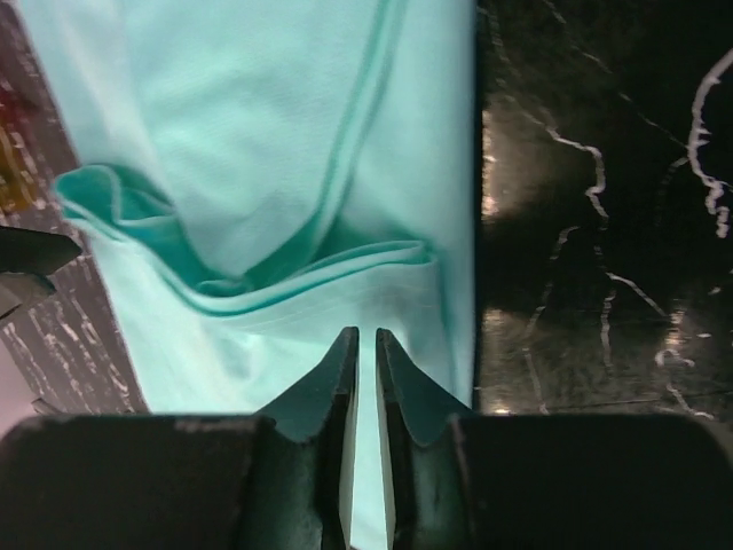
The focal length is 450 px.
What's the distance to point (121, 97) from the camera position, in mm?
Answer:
200
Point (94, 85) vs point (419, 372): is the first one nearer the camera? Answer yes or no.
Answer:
no
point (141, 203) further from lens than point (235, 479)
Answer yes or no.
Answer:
yes
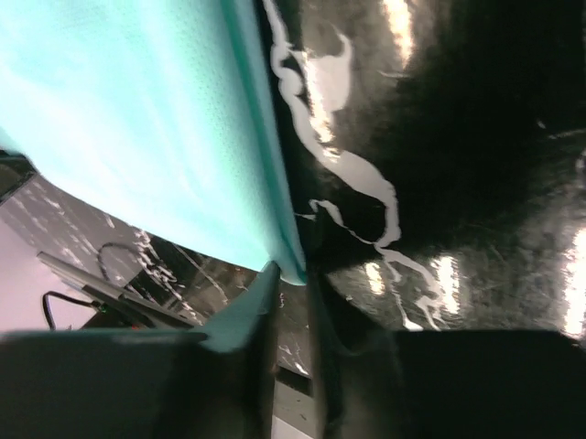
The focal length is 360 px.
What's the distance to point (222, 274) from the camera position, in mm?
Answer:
210
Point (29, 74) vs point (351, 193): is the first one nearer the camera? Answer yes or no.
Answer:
no
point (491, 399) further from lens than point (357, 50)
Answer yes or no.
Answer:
no
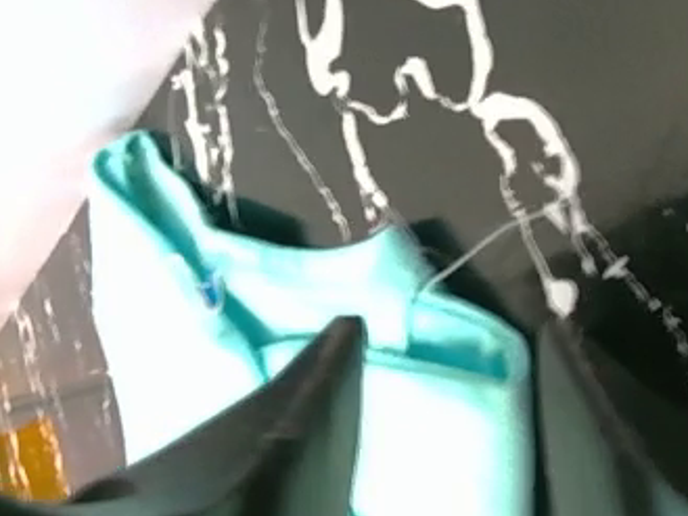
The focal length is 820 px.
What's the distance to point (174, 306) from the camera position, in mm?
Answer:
287
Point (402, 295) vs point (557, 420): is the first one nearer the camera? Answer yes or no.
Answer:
no
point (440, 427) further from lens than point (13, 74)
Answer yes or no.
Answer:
no
